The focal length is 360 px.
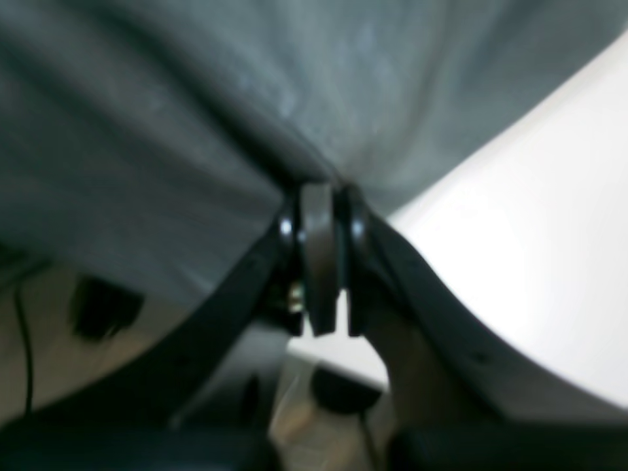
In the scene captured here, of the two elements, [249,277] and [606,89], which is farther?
[606,89]

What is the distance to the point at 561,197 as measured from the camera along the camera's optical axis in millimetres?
161

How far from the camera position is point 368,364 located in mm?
176

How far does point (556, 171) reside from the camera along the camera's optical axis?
157mm

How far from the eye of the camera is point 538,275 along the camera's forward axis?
17.2cm

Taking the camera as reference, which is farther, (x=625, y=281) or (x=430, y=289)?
(x=625, y=281)

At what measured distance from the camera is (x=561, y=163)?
156mm

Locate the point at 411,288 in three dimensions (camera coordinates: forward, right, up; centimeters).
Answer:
(7.1, 2.0, -1.1)

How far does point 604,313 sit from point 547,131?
11.2 cm

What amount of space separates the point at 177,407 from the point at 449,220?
0.138 meters

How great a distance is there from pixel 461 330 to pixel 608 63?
0.524 feet

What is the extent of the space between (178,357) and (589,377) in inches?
9.46

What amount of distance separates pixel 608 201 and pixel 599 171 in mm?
18

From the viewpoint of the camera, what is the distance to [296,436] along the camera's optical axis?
41.21 inches

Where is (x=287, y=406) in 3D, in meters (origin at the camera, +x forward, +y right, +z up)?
(1.013, -0.072, -0.481)

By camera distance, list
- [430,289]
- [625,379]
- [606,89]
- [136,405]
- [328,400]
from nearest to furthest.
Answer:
[136,405], [430,289], [606,89], [625,379], [328,400]

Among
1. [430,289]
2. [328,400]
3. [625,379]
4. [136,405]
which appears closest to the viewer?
[136,405]

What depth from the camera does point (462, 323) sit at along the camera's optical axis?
0.062m

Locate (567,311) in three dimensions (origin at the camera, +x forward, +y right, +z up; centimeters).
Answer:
(18.2, 13.5, -4.1)

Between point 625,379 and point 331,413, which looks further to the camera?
point 331,413

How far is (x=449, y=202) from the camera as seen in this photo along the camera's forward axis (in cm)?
15.5

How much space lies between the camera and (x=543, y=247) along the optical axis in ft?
0.551
